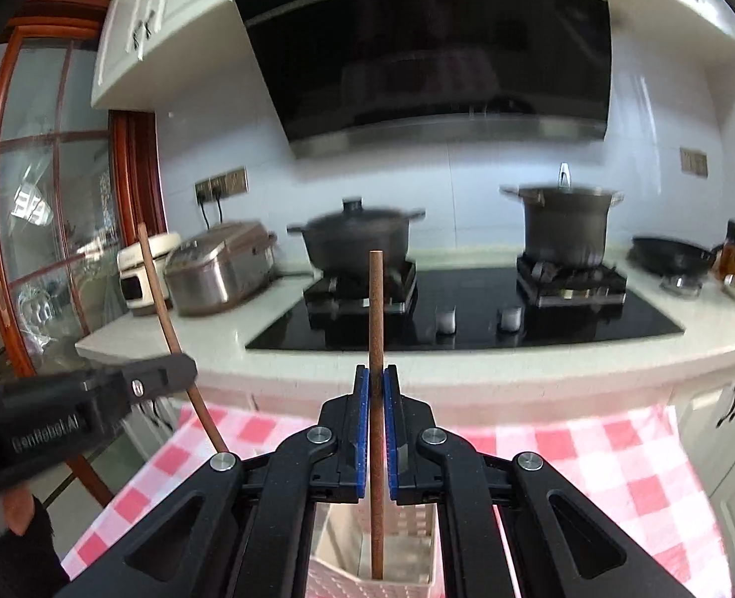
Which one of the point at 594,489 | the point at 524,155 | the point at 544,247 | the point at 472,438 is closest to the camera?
the point at 594,489

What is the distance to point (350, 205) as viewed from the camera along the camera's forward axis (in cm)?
63.1

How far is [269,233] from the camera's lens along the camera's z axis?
36.88 inches

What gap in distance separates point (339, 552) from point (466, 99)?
85.6 centimetres

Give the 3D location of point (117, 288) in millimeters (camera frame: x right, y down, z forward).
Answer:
(-1190, -51, 1106)

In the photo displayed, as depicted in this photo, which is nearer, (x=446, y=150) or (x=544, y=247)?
(x=544, y=247)

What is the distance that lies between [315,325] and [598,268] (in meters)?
0.58

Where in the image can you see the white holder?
(372,589)

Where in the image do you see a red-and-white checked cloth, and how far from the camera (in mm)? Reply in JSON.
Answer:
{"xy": [596, 459], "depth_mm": 275}

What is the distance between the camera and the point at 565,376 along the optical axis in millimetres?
323

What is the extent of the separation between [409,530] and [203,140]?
1.29 m

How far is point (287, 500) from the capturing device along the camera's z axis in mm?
55

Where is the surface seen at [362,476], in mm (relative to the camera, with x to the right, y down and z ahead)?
(-2, 45, 68)

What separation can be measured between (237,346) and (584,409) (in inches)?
23.41

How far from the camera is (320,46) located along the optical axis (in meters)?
0.55

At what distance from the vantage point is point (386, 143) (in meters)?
0.76

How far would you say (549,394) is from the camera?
1.094 feet

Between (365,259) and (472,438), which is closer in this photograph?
(472,438)

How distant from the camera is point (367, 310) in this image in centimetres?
60.6
